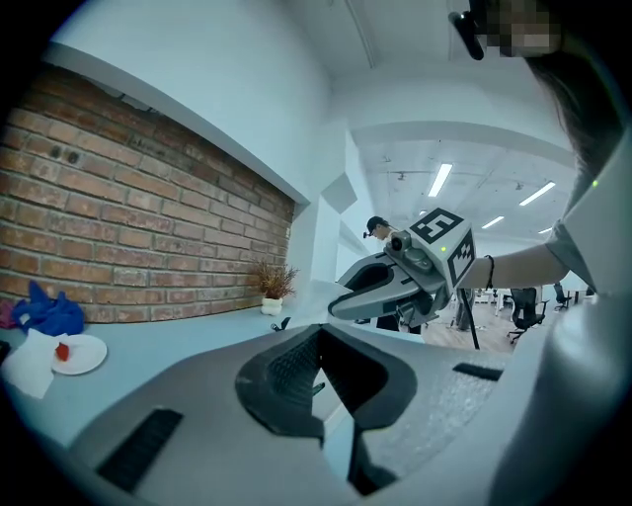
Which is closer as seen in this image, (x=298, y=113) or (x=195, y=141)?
(x=195, y=141)

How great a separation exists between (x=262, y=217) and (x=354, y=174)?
0.79 m

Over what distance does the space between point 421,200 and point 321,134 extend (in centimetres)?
396.6

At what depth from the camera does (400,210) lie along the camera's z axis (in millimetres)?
4411

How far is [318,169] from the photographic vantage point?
951mm

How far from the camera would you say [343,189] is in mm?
1015

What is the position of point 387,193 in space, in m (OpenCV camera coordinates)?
(1.858, -1.551, 3.578)

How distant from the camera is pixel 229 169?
22.05 inches

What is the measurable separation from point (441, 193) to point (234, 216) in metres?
4.60

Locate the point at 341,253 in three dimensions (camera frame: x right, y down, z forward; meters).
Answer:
(0.349, 0.023, 2.146)

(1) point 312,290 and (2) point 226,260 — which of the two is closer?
(1) point 312,290

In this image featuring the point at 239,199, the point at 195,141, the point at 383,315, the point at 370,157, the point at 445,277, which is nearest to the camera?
the point at 445,277

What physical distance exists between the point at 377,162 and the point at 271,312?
3107mm

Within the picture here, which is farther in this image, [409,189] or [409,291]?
[409,189]

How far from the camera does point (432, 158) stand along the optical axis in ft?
6.94

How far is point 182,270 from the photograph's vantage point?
42.7cm

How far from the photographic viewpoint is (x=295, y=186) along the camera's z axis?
79.7cm

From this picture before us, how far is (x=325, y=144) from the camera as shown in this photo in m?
0.96

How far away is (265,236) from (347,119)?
1.11 m

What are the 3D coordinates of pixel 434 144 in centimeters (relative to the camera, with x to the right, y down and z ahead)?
(199.9, -182.2, 180.9)

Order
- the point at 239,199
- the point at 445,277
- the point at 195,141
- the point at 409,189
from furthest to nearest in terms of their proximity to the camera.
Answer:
the point at 409,189 > the point at 239,199 > the point at 195,141 > the point at 445,277

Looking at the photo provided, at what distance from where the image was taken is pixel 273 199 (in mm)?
828

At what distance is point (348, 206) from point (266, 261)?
0.83 m
